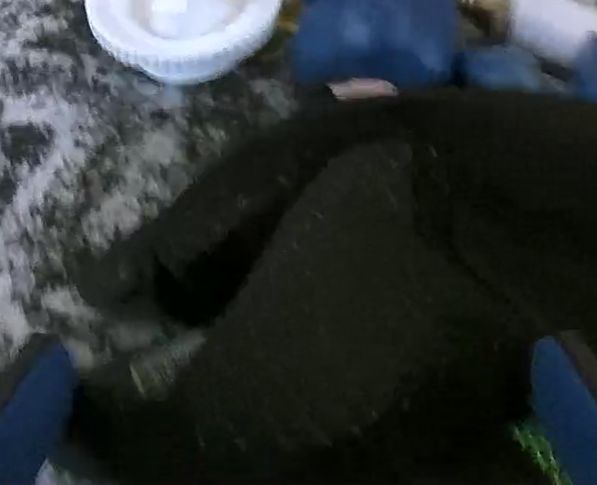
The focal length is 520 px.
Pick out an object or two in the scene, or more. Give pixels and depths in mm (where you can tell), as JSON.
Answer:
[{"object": "limp black fabric pouch", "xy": [373, 265]}, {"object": "pale cylindrical tube", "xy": [562, 22], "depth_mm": 146}, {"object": "round white plastic lid", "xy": [181, 14]}]

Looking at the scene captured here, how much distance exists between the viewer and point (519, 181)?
0.406 feet

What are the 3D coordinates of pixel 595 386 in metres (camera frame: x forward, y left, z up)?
(0.084, -0.051, -0.027)

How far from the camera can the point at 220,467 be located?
0.11 m

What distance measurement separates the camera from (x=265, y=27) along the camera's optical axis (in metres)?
0.14

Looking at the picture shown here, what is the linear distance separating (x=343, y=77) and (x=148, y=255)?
69 mm

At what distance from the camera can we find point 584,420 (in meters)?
0.08

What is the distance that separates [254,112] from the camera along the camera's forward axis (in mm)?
154

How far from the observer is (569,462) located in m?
0.09

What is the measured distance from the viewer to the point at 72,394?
0.11 meters

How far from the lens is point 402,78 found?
13.7 cm

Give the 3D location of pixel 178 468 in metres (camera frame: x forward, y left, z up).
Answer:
(0.109, 0.025, -0.049)
